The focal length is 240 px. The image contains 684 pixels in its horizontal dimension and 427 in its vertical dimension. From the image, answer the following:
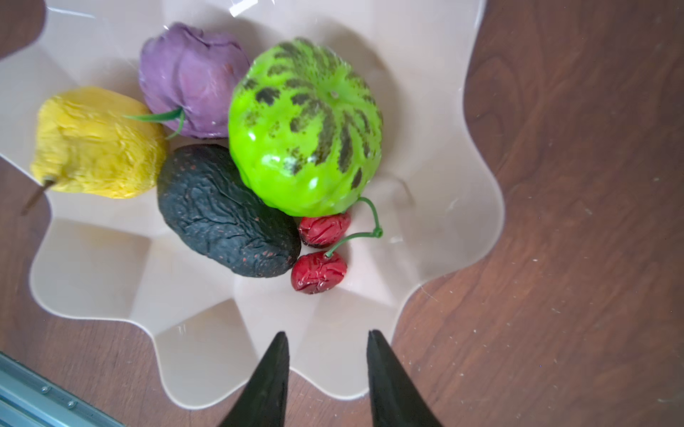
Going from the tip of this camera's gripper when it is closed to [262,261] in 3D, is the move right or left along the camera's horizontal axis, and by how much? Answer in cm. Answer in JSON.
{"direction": "left", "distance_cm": 3.9}

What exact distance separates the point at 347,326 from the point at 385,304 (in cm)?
2.4

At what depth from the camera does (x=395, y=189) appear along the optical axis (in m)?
0.14

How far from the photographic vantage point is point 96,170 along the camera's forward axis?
113 mm

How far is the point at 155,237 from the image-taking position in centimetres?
16.6

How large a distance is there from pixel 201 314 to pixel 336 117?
0.464 ft

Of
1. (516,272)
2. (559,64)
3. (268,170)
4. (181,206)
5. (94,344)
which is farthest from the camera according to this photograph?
(94,344)

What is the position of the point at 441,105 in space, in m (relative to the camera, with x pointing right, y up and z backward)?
(0.049, 0.045, -0.108)

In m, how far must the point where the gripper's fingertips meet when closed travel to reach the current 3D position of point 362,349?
0.03

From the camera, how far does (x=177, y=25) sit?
0.381ft

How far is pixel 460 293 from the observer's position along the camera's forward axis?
0.571ft

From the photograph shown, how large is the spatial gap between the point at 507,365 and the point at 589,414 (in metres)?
0.07

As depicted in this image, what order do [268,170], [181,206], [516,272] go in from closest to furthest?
[268,170] < [181,206] < [516,272]

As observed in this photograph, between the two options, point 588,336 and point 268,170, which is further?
point 588,336

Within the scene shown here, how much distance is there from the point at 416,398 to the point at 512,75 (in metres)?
0.17

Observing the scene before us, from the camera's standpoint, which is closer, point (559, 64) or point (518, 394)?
point (559, 64)

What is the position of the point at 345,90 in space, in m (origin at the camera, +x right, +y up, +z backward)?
(0.005, 0.051, -0.108)

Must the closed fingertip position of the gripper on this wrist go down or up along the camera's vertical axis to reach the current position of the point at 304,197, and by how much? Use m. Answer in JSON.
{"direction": "up", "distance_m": 0.056}

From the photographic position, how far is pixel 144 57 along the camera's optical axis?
0.376ft

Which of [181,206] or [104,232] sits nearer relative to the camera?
[181,206]

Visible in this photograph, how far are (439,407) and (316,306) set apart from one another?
143 millimetres

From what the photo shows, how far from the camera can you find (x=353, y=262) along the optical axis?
0.489 feet

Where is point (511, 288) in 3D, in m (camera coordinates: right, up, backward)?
(0.126, -0.051, -0.170)

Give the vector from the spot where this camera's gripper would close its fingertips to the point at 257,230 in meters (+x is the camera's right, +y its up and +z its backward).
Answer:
(-0.041, 0.041, -0.032)

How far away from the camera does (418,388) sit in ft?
0.63

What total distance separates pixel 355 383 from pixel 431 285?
89mm

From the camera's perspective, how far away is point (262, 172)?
9.8 cm
